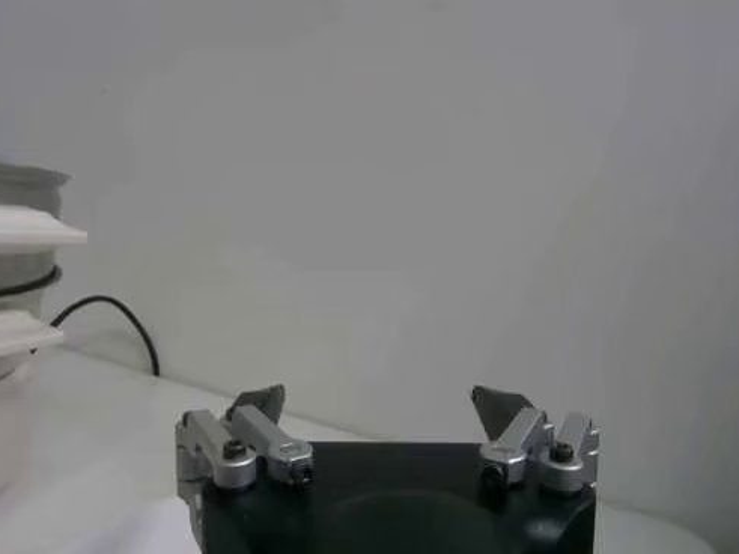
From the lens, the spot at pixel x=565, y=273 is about 49.8 cm away.
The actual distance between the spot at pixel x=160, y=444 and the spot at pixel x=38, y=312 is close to 17.3 cm.
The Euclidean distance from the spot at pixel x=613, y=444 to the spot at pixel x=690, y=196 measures 25.1 cm.
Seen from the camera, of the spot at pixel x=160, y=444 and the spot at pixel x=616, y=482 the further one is the spot at pixel x=616, y=482.
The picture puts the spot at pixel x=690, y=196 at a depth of 46.9 cm.
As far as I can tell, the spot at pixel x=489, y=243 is 51.1 cm from the camera.
